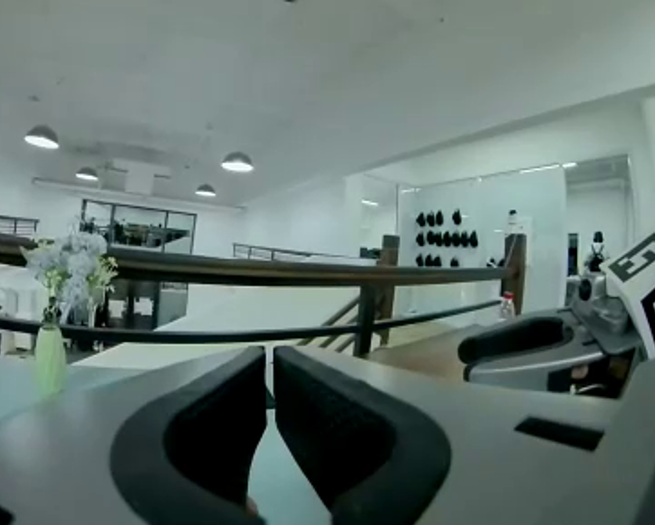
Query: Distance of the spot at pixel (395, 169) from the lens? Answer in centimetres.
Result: Close to 459.9 centimetres.
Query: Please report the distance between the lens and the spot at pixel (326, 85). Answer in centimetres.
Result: The camera is 357.6 centimetres from the spot at pixel (326, 85).
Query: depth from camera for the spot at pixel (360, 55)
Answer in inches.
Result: Roughly 116.5 inches from the viewpoint.
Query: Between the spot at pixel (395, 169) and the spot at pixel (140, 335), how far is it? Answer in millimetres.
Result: My estimate is 4678 millimetres.
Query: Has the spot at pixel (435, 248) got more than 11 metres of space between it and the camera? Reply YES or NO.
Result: NO.
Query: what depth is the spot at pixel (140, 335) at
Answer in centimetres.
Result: Maybe 62.5 centimetres.
